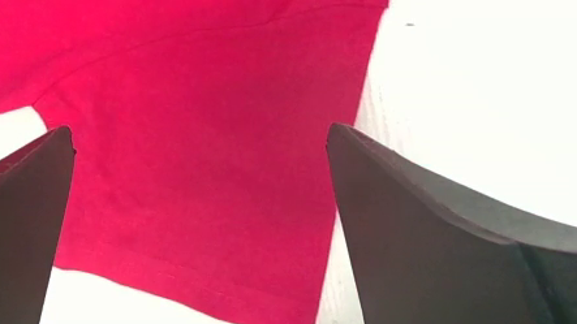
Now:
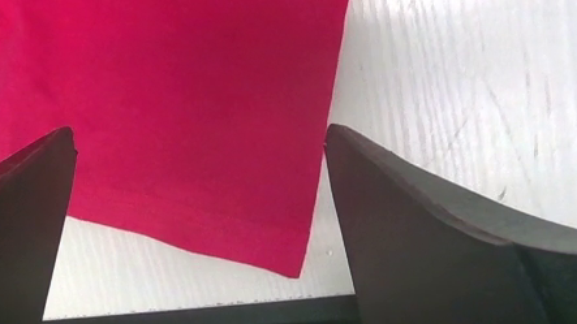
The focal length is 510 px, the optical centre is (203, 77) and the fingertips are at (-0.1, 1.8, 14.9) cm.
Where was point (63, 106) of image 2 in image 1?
[117, 185]
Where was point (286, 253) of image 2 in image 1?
out of view
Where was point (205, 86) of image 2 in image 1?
[236, 177]
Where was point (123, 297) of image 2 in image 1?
out of view
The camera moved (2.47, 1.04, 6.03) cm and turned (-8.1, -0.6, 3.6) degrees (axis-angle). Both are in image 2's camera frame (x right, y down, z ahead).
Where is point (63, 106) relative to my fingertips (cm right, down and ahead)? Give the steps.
Match in image 1: (117, 185)
Lens distortion: small
With the camera's turn undone = (117, 185) rotated by (8.1, 0.6, -3.6) degrees = (129, 116)
Shift in x = 129 - 63 = 66 px
Pixels from centre = 129 - 203 = -74 px
Depth = (focal length * move right - pixels from centre * move ahead) / shift = (510 * 2.47 - (-74) * 6.03) / 66 = (1259.7 - (-446.22)) / 66 = 1705.92 / 66 = 25.8 cm
Right of the camera = (x - centre x) * depth / focal length = (63 - 203) * 25.8 / 510 = -7.1 cm
Down from the camera = (y - centre y) * depth / focal length = (106 - 77) * 25.8 / 510 = 1.5 cm
From the fingertips = (right, down, depth) - fingertips = (-7.1, 1.5, 25.8) - (-0.1, 1.8, 14.9) = (-7.0, -0.3, 10.9) cm
Between the fingers? no
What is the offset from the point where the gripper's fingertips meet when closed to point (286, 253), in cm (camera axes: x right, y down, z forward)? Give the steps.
Match in image 1: out of view, so can't triangulate
Estimated depth: about 24.4 cm
Right of the camera = (x - centre x) * depth / focal length = (286 - 203) * 24.4 / 510 = 4.0 cm
Down from the camera = (y - centre y) * depth / focal length = (253 - 77) * 24.4 / 510 = 8.4 cm
From the fingertips = (right, down, depth) - fingertips = (4.0, 8.4, 24.4) - (-0.1, 1.8, 14.9) = (4.1, 6.6, 9.5) cm
Between the fingers? no
